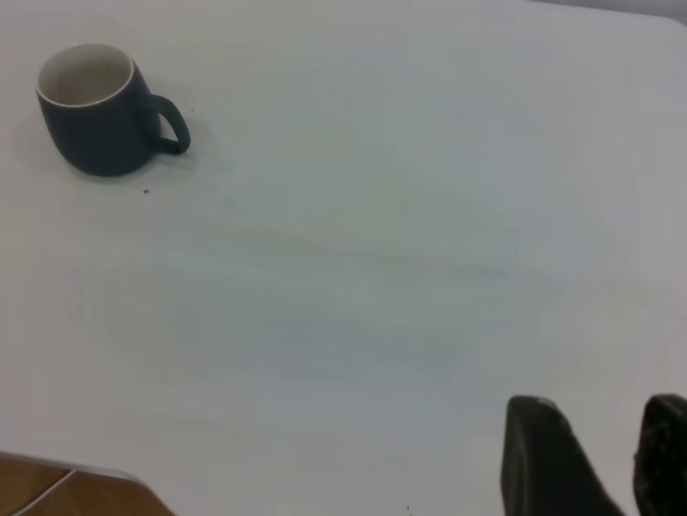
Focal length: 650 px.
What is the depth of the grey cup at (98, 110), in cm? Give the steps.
Physical size ≈ 8.7 cm
Endpoints: (49, 129), (149, 91)
Apparent size = √((149 − 49)² + (129 − 91)²) = 107 px
Distance = focal length × physical size ÷ apparent size = 650 × 8.7 ÷ 107 = 52.9 cm
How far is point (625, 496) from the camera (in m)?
0.44
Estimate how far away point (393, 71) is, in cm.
64.9
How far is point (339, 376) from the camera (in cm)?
48.5
